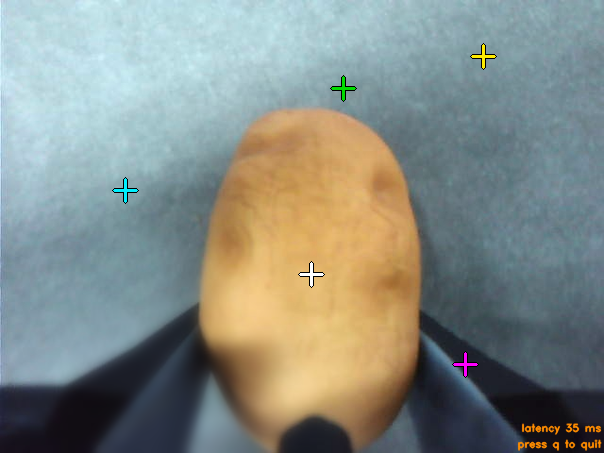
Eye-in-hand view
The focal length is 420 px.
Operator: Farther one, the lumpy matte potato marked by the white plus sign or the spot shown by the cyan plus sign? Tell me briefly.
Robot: The spot shown by the cyan plus sign is the more distant one.
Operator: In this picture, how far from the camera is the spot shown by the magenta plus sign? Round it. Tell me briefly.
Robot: Depth: 9 cm.
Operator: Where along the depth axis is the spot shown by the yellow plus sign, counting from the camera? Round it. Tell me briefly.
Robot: 17 cm from the camera.
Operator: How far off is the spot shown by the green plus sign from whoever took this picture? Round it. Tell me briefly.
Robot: It's roughly 17 cm from the lens.
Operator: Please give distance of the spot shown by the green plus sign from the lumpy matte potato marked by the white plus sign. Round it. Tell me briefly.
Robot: Somewhere around 11 cm.
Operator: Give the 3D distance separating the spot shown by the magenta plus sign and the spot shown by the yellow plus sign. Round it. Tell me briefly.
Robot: The distance is about 13 cm.
